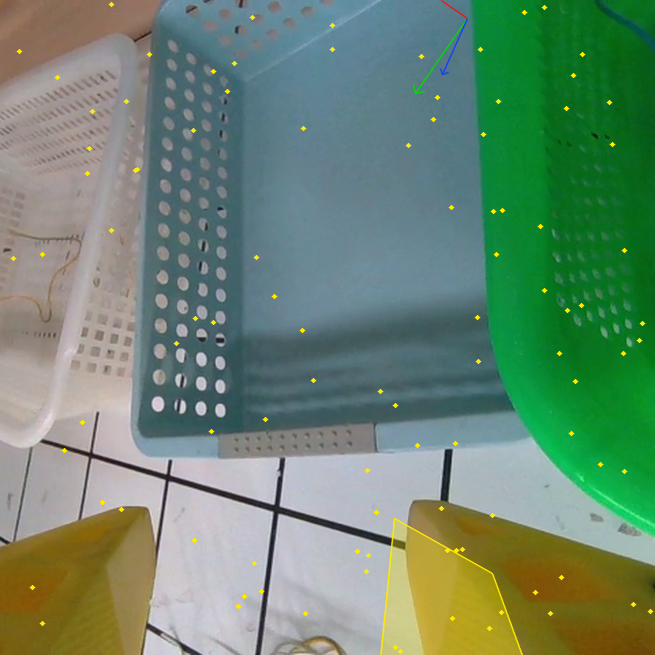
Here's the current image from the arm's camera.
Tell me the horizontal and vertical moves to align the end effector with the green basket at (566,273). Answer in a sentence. To aim the arm at the green basket at (566,273), jog it 9.4 cm right and 1.3 cm up.
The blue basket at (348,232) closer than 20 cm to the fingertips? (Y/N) N
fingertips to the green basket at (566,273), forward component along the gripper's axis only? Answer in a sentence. The along-axis distance from the fingertips to the green basket at (566,273) works out to 9.5 cm.
